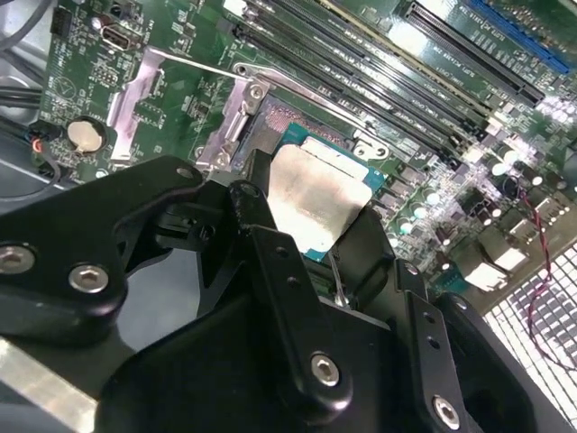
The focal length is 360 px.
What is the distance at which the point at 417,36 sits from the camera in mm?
183

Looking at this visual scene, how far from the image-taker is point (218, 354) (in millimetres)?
65

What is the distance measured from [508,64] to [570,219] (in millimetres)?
101

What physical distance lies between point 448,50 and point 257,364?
18.7cm

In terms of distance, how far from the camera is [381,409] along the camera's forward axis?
0.07 m

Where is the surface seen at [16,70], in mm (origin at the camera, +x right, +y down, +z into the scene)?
(-164, -87, 214)

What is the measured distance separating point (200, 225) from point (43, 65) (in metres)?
0.18

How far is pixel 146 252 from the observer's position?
0.320 ft

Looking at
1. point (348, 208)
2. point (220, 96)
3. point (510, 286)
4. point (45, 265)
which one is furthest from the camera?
point (510, 286)

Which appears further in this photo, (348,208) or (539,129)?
(539,129)

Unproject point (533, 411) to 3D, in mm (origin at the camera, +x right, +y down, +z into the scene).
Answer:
(57, 46, 82)

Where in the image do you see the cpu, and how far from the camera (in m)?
(311, 198), 0.148 m

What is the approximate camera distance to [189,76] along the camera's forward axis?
198mm

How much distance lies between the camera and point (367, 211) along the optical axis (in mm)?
149

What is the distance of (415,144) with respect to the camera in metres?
0.21

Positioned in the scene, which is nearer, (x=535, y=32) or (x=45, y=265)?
(x=45, y=265)

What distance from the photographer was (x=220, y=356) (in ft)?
0.21

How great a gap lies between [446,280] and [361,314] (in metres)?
0.20

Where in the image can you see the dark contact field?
[284,117]
